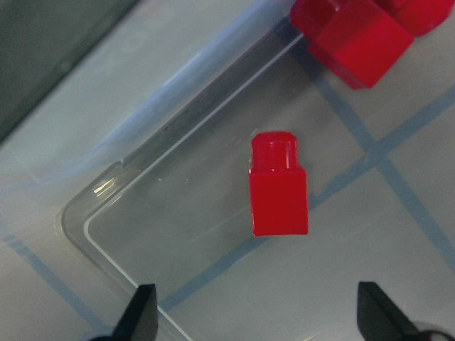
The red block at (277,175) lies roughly 60 millimetres from the fingertips.
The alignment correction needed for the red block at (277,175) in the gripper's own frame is 13 millimetres right and 53 millimetres up.
